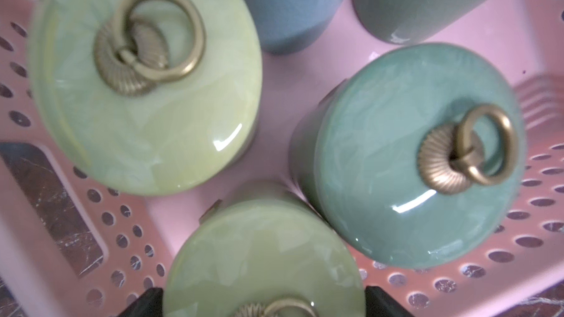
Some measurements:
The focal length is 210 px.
In this picture, how far from the camera is the yellow-green tea canister @ (256,250)?
(A) 2.9 inches
(B) 1.9 inches
=> (A) 2.9 inches
Give me the side offset to the yellow-green tea canister @ (256,250), measured from the fingertips. Answer in inches.
=> 0.1 inches to the left.
